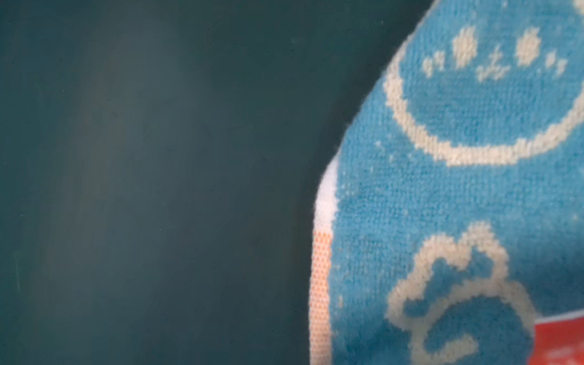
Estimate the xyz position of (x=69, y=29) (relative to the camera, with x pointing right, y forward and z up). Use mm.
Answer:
(-116, 208, 75)

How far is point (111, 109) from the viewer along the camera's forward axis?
0.604 feet

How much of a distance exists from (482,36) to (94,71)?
0.587 feet

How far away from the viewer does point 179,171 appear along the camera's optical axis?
0.16 m

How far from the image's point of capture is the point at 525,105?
87 millimetres

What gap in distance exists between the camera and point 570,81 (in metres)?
0.08

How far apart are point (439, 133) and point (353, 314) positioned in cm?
5.2

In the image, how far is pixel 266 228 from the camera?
13.5 cm

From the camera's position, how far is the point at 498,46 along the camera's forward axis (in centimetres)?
9.0

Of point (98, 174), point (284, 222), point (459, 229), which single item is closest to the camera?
point (459, 229)

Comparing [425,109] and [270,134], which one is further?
[270,134]

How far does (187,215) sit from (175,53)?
0.222 ft

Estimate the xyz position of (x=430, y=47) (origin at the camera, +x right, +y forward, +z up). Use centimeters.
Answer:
(3.8, 9.6, 3.3)

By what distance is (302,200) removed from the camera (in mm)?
130

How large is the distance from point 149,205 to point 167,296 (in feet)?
0.12

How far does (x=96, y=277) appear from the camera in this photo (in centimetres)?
17.4

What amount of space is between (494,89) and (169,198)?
0.419ft

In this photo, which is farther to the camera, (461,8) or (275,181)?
(275,181)

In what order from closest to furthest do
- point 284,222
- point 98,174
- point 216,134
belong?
1. point 284,222
2. point 216,134
3. point 98,174

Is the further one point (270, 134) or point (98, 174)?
point (98, 174)

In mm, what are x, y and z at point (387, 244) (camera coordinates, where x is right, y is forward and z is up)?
(27, 98, -16)

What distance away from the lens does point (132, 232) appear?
0.17m

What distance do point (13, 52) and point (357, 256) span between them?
23.6cm
